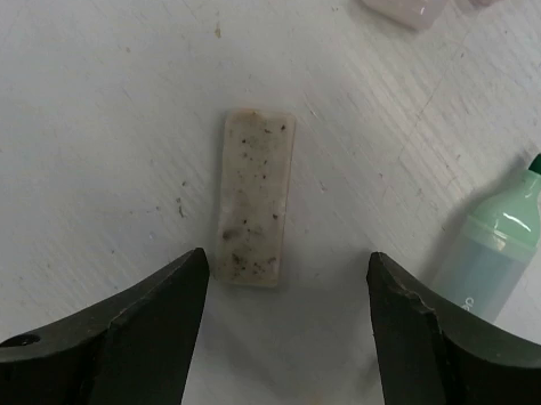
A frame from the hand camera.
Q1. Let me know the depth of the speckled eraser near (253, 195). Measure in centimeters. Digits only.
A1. 13.6

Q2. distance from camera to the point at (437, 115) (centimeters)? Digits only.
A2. 13.6

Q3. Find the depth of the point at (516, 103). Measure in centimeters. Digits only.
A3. 13.2

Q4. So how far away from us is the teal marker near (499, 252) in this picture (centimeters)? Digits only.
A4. 12.8

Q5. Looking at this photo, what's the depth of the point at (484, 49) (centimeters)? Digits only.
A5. 13.1

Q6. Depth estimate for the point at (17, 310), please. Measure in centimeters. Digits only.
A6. 16.4

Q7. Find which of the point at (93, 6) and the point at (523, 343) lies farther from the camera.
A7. point at (93, 6)

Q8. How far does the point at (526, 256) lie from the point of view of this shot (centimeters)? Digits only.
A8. 12.9

